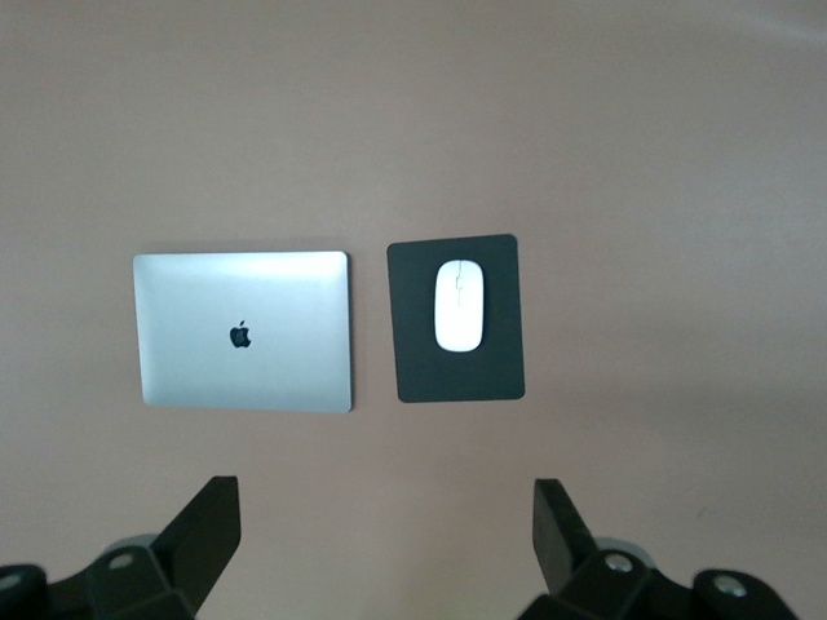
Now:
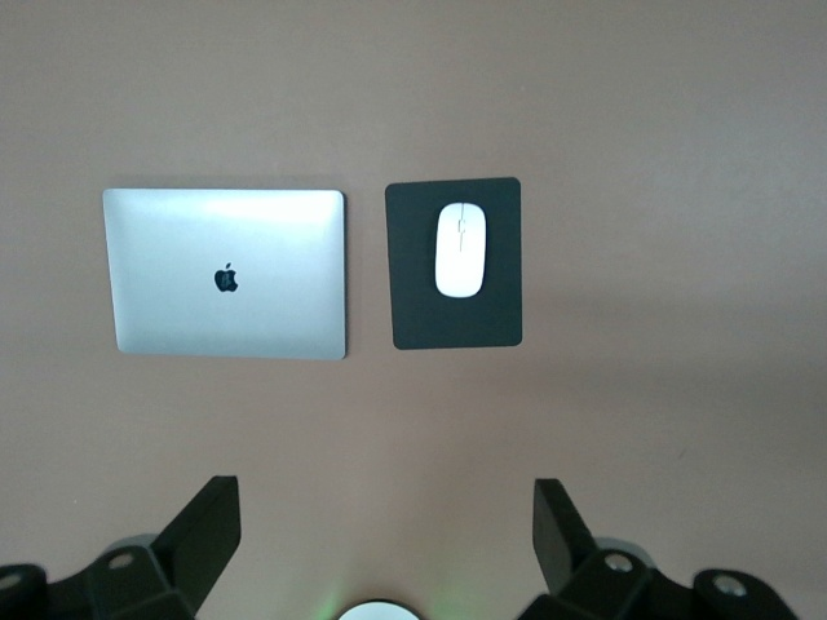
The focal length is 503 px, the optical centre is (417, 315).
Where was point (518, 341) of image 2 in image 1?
[521, 394]
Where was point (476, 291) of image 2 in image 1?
[476, 345]
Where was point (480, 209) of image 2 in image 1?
[477, 266]
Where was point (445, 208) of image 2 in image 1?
[443, 265]
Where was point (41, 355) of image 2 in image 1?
[77, 407]
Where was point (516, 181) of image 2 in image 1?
[512, 238]
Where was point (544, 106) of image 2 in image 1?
[537, 165]
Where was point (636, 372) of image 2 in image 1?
[644, 426]
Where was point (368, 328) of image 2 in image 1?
[373, 382]
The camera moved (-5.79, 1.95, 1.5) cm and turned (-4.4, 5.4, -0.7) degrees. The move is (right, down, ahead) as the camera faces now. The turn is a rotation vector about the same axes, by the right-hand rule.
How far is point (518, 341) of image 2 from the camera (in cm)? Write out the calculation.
Match in image 1: (521, 394)
Lens distortion: small
With the camera's turn undone = (521, 394) rotated by (4.4, -5.4, 0.7) degrees = (471, 355)
Shift in x = 471 - 518 = -47 px
Pixels from centre = 471 - 417 = 54 px
Depth = (focal length * move right - pixels from centre * move ahead) / shift = (503 * (-5.79) - 54 * 1.5) / (-47) = (-2912.37 - 81) / (-47) = -2993.37 / (-47) = 63.7 cm
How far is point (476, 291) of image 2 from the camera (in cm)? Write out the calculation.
Match in image 1: (476, 345)
Lens distortion: small
With the camera's turn undone = (476, 345) rotated by (4.4, -5.4, 0.7) degrees = (428, 307)
Shift in x = 428 - 476 = -48 px
Pixels from centre = 428 - 417 = 11 px
Depth = (focal length * move right - pixels from centre * move ahead) / shift = (503 * (-5.79) - 11 * 1.5) / (-48) = (-2912.37 - 16.5) / (-48) = -2928.87 / (-48) = 61.0 cm
